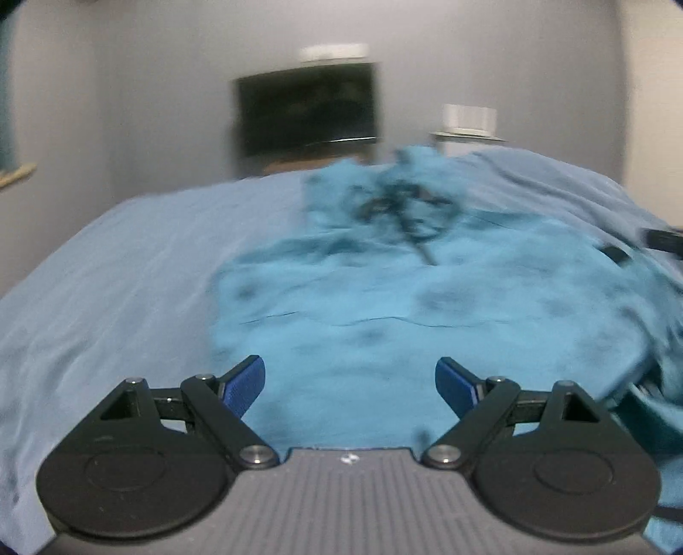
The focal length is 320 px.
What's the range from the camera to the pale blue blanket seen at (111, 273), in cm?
44.0 cm, roughly.

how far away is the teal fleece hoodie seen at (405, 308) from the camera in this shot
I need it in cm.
32.0 cm or so.

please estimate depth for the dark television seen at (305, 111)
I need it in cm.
Maybe 149.6 cm.

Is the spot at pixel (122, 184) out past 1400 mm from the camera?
Yes.

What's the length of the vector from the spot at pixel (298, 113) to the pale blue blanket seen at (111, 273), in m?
Close to 1.396 m.

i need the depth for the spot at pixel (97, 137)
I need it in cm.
The spot at pixel (97, 137) sits about 145.9 cm away.

